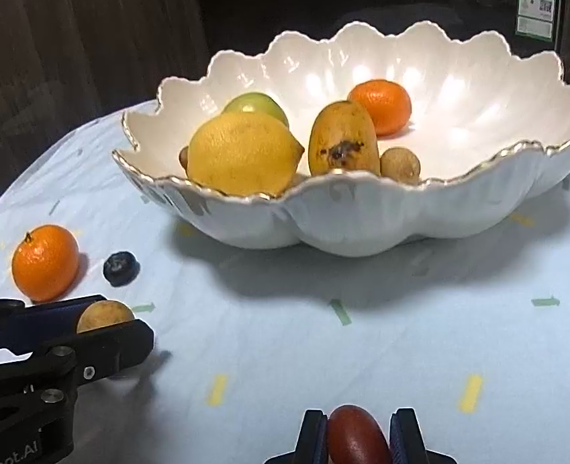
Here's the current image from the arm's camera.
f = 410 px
**Question:** Can you tell how far the spot at pixel column 562, row 403 is from the camera? Roughly is fine.
**Answer:** about 0.11 m

**Question:** What is the distance between the camera and the spot at pixel column 109, row 229? Roughly is fine.
**Answer:** about 0.27 m

**Question:** Ranking the spot at pixel column 303, row 235 and the spot at pixel column 395, row 399 by distance from the camera, which comes out farther?
**Answer:** the spot at pixel column 303, row 235

**Question:** From the viewpoint of this shot, is the spot at pixel column 136, row 25 under 1 m away? True or false?
**Answer:** true

